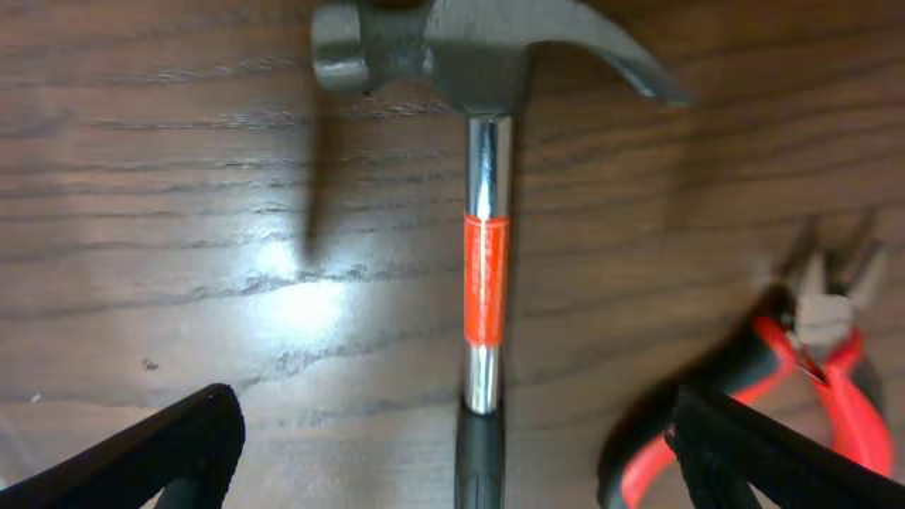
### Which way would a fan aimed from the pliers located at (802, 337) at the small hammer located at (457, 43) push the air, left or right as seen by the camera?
Left

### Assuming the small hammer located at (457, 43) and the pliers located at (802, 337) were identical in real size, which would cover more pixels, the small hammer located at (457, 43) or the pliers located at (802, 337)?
The small hammer

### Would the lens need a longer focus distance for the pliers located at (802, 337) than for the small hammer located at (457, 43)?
Yes

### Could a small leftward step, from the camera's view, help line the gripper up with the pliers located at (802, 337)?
No

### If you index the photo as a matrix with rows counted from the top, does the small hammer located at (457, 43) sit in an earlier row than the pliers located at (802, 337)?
Yes

